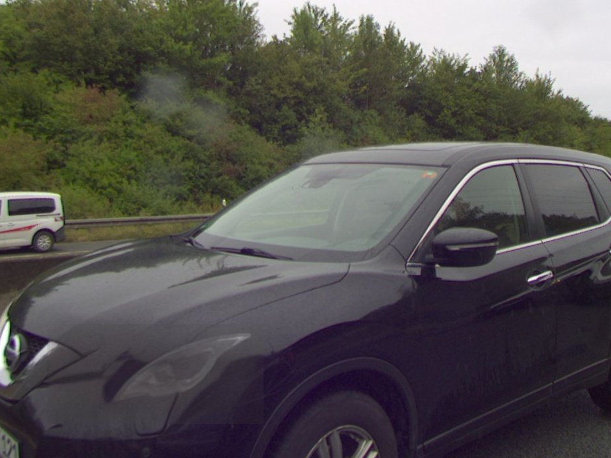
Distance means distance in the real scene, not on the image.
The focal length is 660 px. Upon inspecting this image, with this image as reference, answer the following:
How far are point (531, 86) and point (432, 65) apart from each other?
28.8 feet

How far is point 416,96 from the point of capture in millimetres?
53356

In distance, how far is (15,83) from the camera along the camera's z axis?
29238 mm

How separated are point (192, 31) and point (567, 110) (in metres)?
38.0

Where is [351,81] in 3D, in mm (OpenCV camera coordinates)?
(3554, -10854, 49995)

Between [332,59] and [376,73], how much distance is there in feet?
11.2

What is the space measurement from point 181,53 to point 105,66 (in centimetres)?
434

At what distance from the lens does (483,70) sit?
181 feet

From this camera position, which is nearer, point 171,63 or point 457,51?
point 171,63

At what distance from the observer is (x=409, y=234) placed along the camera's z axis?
4127 millimetres

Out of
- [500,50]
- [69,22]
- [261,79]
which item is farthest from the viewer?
[500,50]

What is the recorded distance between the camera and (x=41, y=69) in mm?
32077

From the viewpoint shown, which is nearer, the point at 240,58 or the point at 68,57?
the point at 68,57

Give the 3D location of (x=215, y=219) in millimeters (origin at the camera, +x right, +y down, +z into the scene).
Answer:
(-524, -55, 3854)

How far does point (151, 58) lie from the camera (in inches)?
1393

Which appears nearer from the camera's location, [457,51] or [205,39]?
[205,39]

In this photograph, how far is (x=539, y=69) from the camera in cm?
6326

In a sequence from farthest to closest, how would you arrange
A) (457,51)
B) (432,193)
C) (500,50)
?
(500,50)
(457,51)
(432,193)

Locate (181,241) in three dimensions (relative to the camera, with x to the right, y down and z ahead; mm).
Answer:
(-667, 60, 3585)

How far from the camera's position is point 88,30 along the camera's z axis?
106ft

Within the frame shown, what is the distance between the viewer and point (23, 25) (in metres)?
33.2

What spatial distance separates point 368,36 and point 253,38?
9.47 metres

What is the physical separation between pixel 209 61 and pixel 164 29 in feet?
9.87
